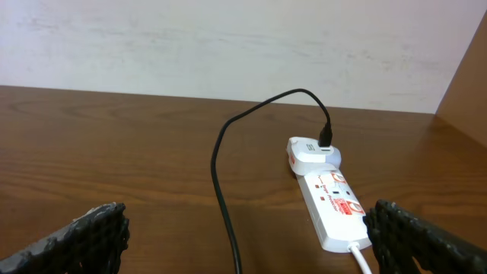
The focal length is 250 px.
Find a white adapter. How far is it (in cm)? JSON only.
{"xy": [337, 212], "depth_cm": 30.0}
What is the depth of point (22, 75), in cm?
56.7
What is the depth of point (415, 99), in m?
0.64
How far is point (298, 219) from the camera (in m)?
0.31
